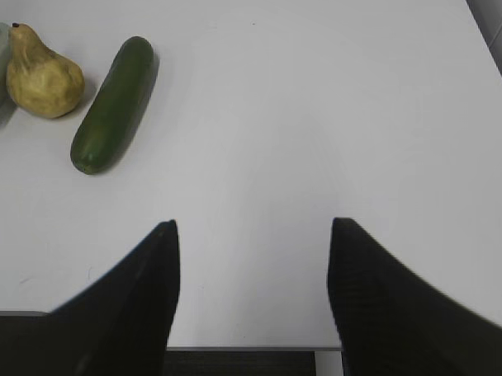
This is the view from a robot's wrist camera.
Q: Robot, is the yellow pear at column 44, row 81 under 20 cm from your finger tips? Yes or no?
A: No.
Q: Robot, is the cucumber at column 106, row 129 under 39 cm from your finger tips? Yes or no?
A: Yes.
